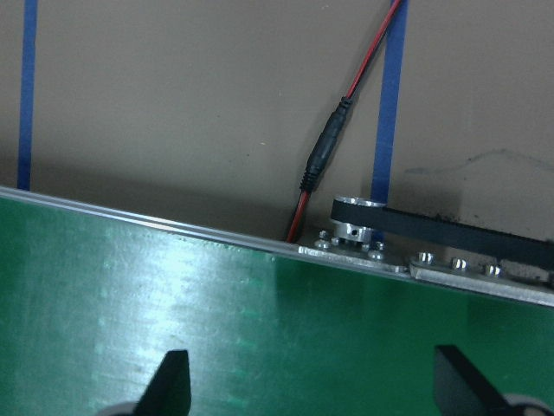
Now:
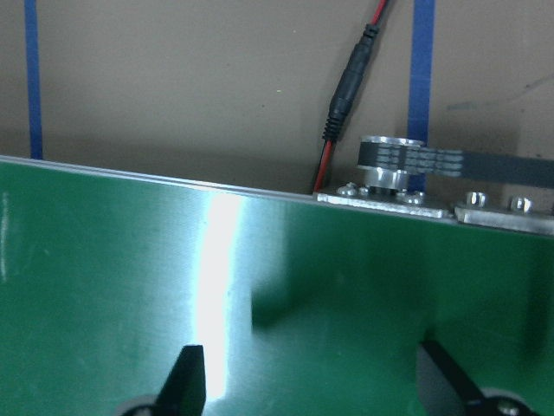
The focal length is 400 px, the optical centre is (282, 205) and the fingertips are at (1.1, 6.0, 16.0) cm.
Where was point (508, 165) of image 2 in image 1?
[451, 232]
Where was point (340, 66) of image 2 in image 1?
[318, 128]
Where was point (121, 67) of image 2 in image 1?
[116, 107]
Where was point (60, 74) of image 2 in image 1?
[54, 108]
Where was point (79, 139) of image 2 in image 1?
[68, 170]
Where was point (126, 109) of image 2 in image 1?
[118, 146]
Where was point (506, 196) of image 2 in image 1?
[448, 256]
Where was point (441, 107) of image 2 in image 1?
[399, 170]
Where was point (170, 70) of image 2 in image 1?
[163, 115]
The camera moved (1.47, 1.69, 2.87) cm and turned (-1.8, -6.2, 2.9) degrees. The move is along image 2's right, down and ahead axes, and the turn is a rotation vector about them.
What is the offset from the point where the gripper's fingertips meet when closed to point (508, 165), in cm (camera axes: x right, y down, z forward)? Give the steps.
Match in image 1: (451, 232)
Lens distortion: small
Without the rotation = (451, 232) rotated by (1.8, 6.2, -2.9) degrees = (505, 210)
Disparity in y = 210 - 165 = 45 px
Pixels from centre = 210 - 205 = 5 px
Depth = (focal length × move down - pixels from centre × move ahead) / disparity = (400 × 1.69 - 5 × 2.87) / 45 = (676 - 14.35) / 45 = 661.65 / 45 = 14.7 cm
Right of the camera = (x - centre x) × depth / focal length = (508 - 282) × 14.7 / 400 = 8.3 cm
Down from the camera = (y - centre y) × depth / focal length = (165 - 205) × 14.7 / 400 = -1.5 cm
Offset = (right, down, depth) - fingertips = (8.3, -1.5, 14.7) - (1.1, 6.0, 16.0) = (7.2, -7.5, -1.3) cm
Is that point where the fingertips would close? no
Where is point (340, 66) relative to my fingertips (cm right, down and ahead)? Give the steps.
Match in image 1: (318, 128)
Lens distortion: small
Without the rotation = (318, 128) rotated by (1.8, 6.2, -2.9) degrees = (358, 111)
Disparity in y = 111 - 66 = 45 px
Pixels from centre = 111 - 205 = -94 px
Depth = (focal length × move down - pixels from centre × move ahead) / disparity = (400 × 1.69 - (-94) × 2.87) / 45 = (676 - (-269.78)) / 45 = 945.78 / 45 = 21.0 cm
Right of the camera = (x - centre x) × depth / focal length = (340 - 282) × 21.0 / 400 = 3.0 cm
Down from the camera = (y - centre y) × depth / focal length = (66 - 205) × 21.0 / 400 = -7.3 cm
Offset = (right, down, depth) - fingertips = (3.0, -7.3, 21.0) - (1.1, 6.0, 16.0) = (1.9, -13.3, 5.0) cm
Is that point where the fingertips would close? no
